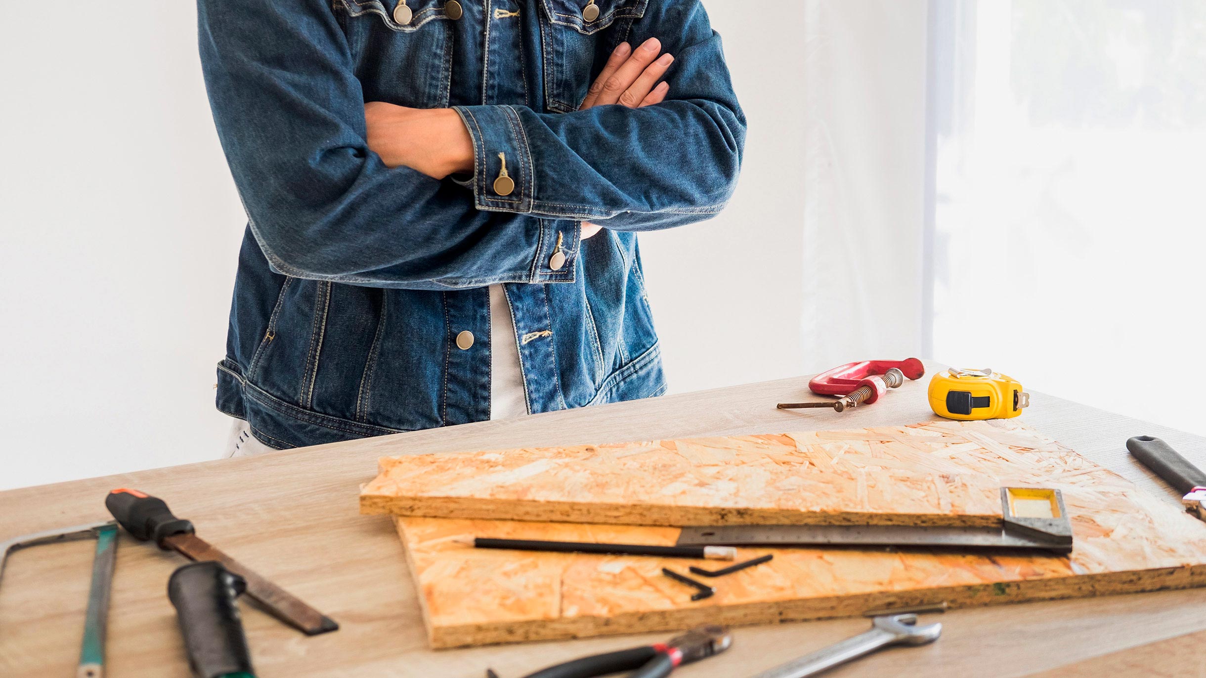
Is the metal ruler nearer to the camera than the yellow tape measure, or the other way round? The metal ruler.
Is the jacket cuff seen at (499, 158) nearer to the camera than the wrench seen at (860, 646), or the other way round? The wrench.
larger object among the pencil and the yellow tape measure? The pencil.
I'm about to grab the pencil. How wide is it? 0.2 inches.
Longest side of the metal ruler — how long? 9.6 inches.
